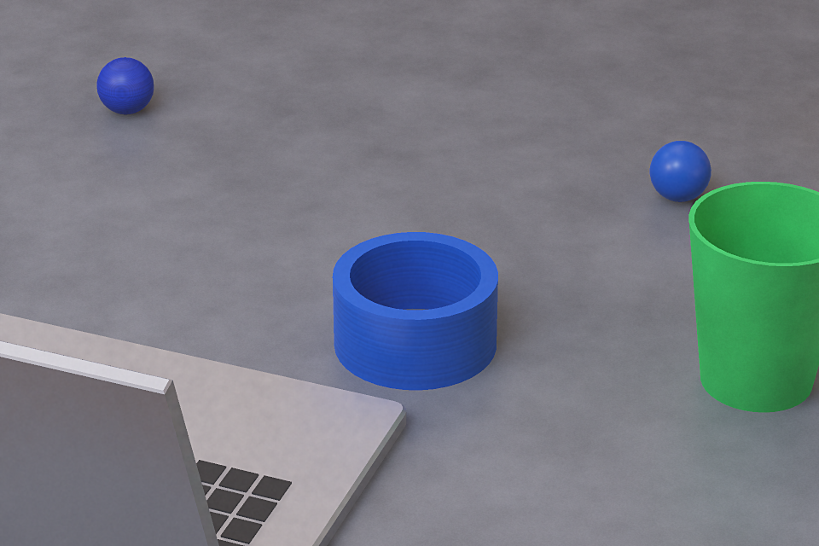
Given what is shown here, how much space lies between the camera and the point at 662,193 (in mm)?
1395

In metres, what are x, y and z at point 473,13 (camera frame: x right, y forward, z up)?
(0.050, 1.653, 0.200)

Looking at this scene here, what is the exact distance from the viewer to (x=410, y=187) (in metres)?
1.424

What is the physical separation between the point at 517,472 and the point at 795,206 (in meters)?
0.223

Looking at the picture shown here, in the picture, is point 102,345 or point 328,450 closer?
point 328,450

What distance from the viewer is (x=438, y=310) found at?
120.9 centimetres

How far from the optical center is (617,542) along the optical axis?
1110 mm

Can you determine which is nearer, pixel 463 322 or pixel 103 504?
pixel 103 504

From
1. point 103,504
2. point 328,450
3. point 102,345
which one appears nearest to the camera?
point 103,504

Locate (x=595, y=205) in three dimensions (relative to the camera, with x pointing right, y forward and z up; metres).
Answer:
(0.121, 1.404, 0.044)

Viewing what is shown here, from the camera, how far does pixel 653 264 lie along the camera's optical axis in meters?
1.341

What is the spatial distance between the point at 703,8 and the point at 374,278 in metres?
0.500

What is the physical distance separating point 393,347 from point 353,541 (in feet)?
0.464

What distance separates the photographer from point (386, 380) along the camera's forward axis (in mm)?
1226

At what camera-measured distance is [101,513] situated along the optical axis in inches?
37.88

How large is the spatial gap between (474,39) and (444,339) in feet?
1.498

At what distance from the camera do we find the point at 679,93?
153.9 centimetres

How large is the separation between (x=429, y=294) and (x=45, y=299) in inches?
9.20

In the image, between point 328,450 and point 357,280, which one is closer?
point 328,450

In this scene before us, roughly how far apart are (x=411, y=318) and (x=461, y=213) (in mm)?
206

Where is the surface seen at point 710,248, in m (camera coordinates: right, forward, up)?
(0.162, 1.157, 0.013)

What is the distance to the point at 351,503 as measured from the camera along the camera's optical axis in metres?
1.129

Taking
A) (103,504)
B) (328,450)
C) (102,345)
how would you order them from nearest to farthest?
(103,504) → (328,450) → (102,345)
